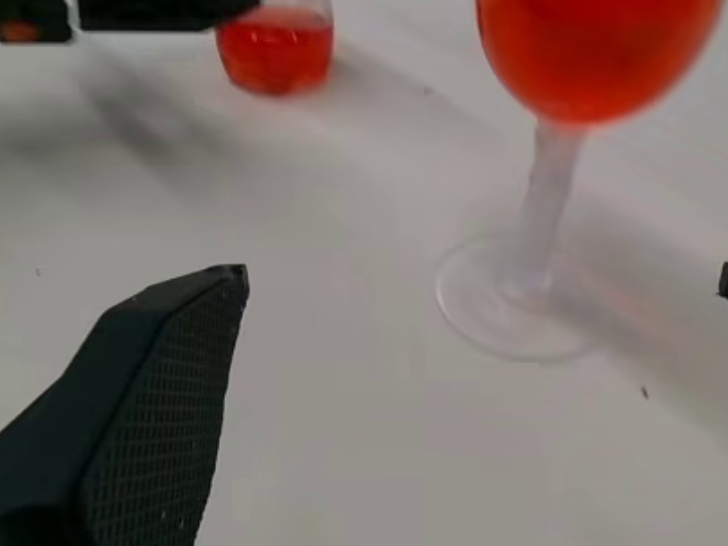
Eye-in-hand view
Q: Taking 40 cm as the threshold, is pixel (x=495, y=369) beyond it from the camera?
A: No.
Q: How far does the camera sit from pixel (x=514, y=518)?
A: The estimated depth of pixel (x=514, y=518) from the camera is 20.7 cm.
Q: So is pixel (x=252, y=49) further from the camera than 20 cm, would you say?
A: Yes.
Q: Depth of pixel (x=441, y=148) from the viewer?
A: The camera is separated from pixel (x=441, y=148) by 34.1 cm.
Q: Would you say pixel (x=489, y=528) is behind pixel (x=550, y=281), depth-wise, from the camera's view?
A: No.
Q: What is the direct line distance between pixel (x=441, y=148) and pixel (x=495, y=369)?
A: The real-world distance between pixel (x=441, y=148) and pixel (x=495, y=369) is approximately 13.4 cm.
